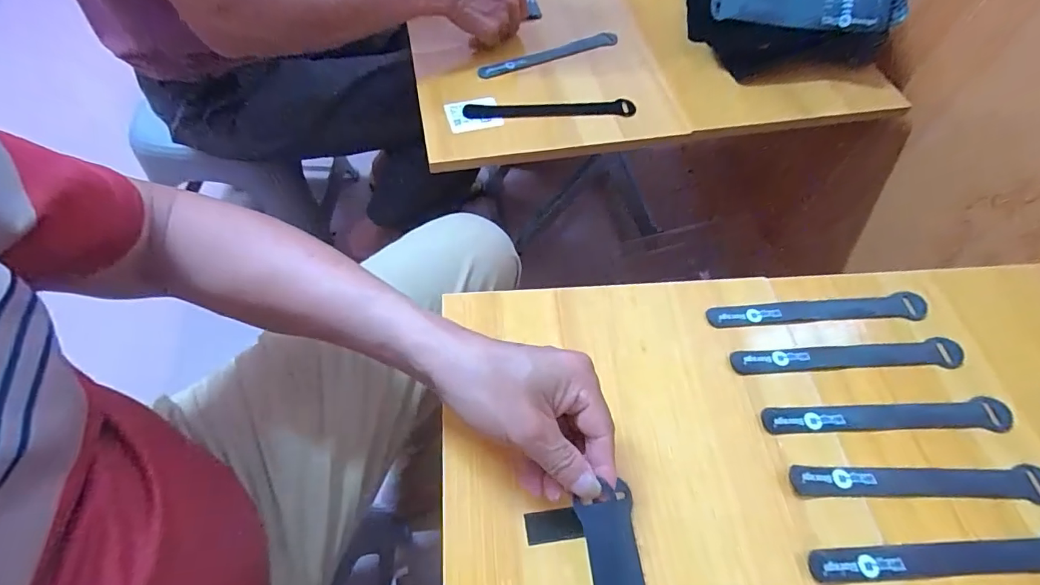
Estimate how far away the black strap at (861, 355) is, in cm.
39.0
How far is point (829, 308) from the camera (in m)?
0.411
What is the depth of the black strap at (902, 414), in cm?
36.3
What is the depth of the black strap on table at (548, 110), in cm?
54.8
